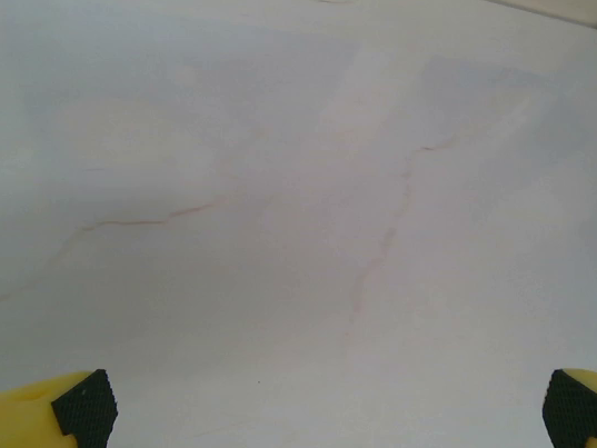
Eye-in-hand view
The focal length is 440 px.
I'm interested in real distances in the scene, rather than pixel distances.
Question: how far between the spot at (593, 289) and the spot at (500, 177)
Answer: 0.119 meters

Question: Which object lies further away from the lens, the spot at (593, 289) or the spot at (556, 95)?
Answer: The spot at (556, 95)

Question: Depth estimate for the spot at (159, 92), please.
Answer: 0.289 meters

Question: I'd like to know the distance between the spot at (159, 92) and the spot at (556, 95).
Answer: 0.424 meters

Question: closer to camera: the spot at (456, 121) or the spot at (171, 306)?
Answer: The spot at (171, 306)

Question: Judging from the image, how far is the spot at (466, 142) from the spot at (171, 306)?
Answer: 0.283 meters

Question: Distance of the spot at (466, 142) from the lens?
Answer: 0.377 meters

